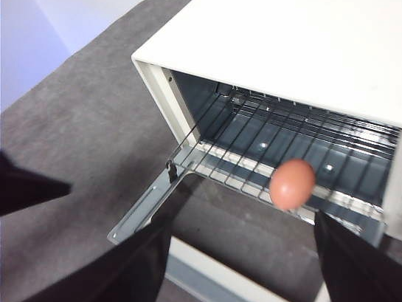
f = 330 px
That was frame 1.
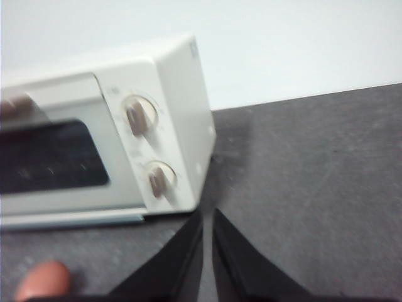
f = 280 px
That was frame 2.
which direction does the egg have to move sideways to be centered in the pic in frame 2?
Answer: Right
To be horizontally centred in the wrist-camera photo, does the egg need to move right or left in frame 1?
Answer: Left
